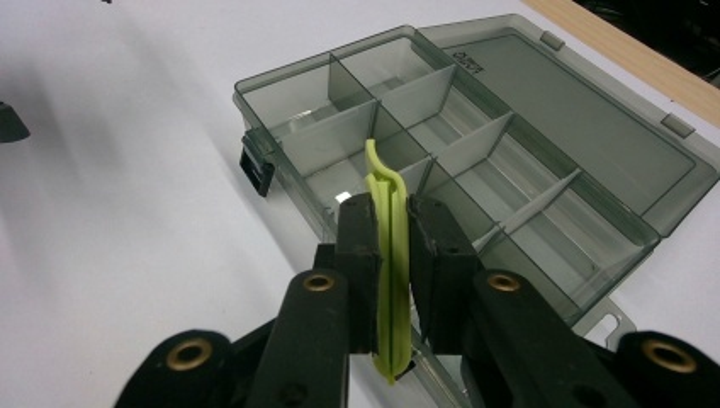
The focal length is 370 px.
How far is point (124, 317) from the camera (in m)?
0.173
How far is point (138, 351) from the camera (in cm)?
16.6
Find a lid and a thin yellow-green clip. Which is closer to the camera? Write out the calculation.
Lid: pixel (634, 147), depth ≈ 25.9 cm
Thin yellow-green clip: pixel (382, 181), depth ≈ 9.0 cm
Compare the depths: 9.0 < 25.9
Answer: thin yellow-green clip
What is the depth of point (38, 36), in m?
0.273
